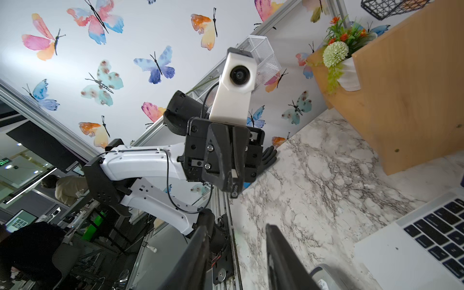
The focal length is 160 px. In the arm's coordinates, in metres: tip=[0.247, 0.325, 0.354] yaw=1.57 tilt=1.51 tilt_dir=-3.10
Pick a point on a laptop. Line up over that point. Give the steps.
Laptop: at (411, 255)
Where the gripper would land: below the picture
Gap right in the picture ≈ 0.124 m
Gap up in the picture ≈ 0.093 m
Picture right, in the arm's axes = (cos(yaw), sin(yaw)) = (cos(1.57), sin(1.57)) = (0.001, 1.000)
Picture up, in the arm's axes = (-sin(yaw), cos(yaw)) = (-1.000, 0.001)
Move = gap right × picture right + gap up × picture up = 0.124 × (0.001, 1.000) + 0.093 × (-1.000, 0.001) = (-0.093, 0.124) m
Target = tip + move = (0.247, 0.325) + (-0.093, 0.124) = (0.154, 0.449) m
Length of the move = √((-0.093)² + 0.124²) = 0.155 m
Lined up to begin with (within 0.02 m)? 0.155 ≥ 0.02, so no
